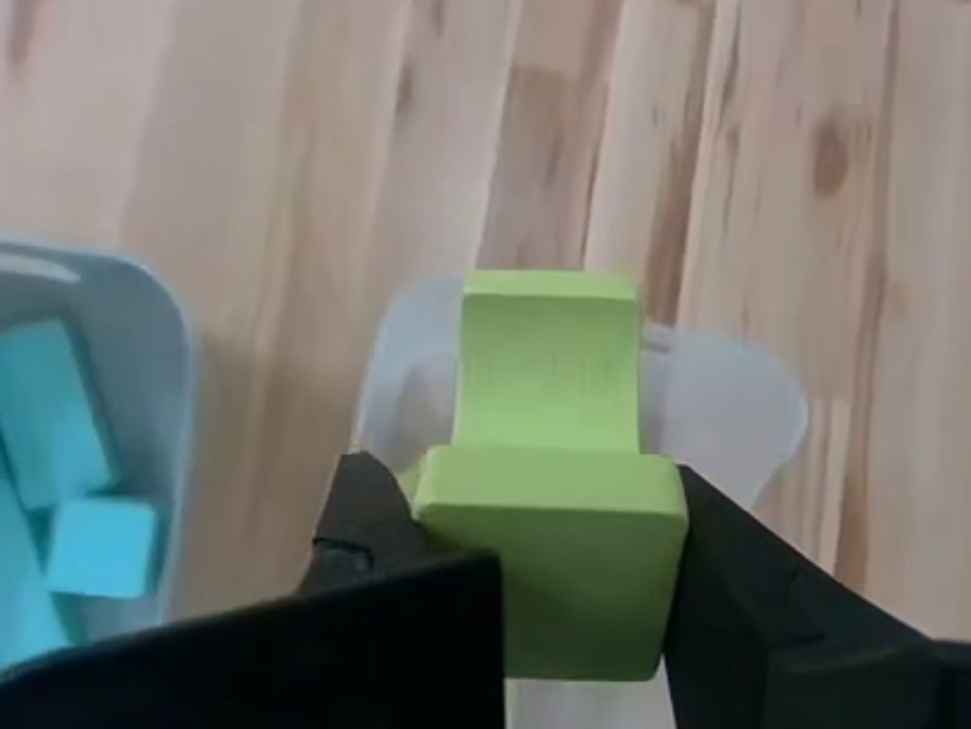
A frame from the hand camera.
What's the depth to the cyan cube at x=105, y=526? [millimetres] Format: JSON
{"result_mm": 246}
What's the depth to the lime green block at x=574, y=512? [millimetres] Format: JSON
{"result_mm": 82}
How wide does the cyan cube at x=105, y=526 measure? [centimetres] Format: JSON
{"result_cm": 3.4}
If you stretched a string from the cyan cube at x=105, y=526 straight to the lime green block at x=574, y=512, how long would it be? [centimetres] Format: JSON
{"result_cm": 22.1}
